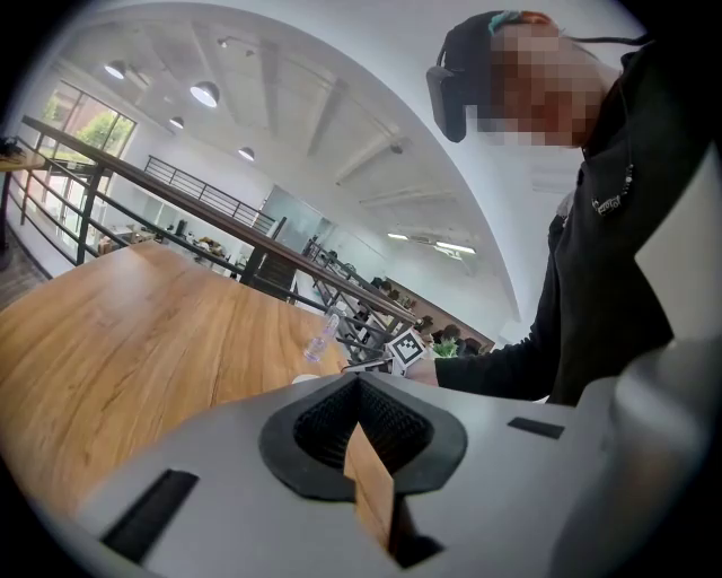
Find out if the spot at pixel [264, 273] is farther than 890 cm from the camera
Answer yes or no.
no
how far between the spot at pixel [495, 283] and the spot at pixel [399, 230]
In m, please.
3.36 m
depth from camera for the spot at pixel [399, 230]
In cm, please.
552 cm
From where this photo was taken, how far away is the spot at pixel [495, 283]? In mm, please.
3391 mm
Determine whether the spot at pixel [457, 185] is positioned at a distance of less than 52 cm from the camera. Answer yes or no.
no
